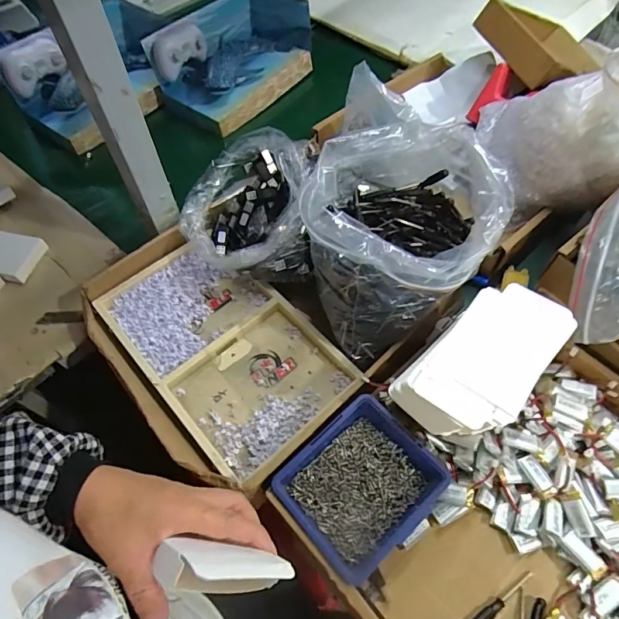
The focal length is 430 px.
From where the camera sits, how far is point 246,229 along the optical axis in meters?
0.638

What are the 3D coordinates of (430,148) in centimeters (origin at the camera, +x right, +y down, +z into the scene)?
(13.2, -17.5, 47.3)

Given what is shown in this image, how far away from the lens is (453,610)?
42.5 cm

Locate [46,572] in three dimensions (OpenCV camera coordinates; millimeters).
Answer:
(-137, 137, 226)

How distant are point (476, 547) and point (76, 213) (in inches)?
29.74

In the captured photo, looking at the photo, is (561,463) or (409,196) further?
(409,196)

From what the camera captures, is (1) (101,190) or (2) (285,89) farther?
(2) (285,89)

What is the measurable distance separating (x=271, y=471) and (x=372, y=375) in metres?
0.155

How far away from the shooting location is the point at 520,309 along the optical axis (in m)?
0.453

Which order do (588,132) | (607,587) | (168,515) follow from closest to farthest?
(168,515) < (607,587) < (588,132)

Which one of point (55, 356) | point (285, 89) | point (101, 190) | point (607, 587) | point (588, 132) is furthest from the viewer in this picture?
point (285, 89)

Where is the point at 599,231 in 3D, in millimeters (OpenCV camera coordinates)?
(303, -81, 453)

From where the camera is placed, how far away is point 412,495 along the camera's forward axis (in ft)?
1.434

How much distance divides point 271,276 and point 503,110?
0.453 m

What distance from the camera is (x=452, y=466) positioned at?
0.467 meters

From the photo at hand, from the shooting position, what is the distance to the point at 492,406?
0.395 m

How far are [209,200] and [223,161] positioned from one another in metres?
0.059

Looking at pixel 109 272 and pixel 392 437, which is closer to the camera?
pixel 392 437

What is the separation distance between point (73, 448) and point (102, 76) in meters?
0.376

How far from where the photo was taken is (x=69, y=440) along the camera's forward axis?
31.7 cm

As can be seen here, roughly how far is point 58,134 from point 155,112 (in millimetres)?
193

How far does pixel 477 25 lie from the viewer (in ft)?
2.426

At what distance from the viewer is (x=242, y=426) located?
20.04 inches
